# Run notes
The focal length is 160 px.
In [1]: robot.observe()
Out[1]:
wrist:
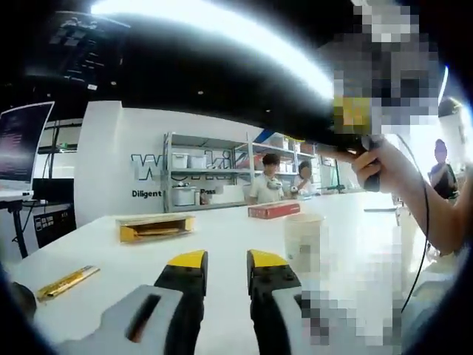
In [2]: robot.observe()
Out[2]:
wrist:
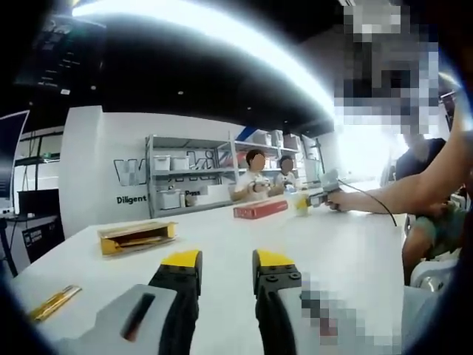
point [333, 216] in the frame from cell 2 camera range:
0.4 m
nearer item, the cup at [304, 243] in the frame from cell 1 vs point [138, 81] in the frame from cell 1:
The cup at [304, 243] in the frame from cell 1
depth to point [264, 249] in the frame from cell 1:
0.3 m
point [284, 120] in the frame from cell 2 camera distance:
4.1 m
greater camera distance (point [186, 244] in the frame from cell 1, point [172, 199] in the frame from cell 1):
Point [172, 199] in the frame from cell 1
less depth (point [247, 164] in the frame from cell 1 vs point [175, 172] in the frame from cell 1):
Point [175, 172] in the frame from cell 1
